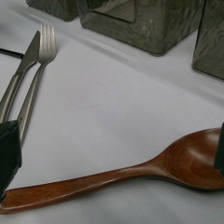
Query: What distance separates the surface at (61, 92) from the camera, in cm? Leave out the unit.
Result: 21.4
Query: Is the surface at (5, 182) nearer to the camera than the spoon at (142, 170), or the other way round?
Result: surface at (5, 182)
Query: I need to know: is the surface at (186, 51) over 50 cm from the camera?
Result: nope
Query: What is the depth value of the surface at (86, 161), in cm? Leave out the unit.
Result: 15.7
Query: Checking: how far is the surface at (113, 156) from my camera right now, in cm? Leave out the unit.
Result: 15.7
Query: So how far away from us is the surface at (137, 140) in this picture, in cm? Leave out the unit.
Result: 16.4
